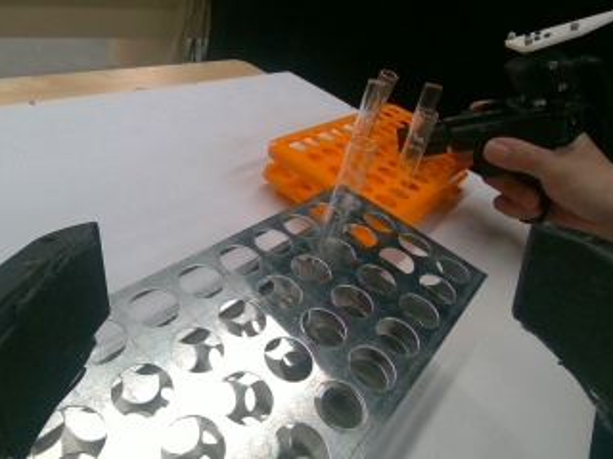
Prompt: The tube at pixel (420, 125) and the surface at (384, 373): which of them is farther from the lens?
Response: The tube at pixel (420, 125)

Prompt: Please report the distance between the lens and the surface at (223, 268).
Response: About 0.178 metres

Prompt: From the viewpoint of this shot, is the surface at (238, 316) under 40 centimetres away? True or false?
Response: True

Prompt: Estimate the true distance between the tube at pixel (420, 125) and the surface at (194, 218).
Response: About 0.178 metres

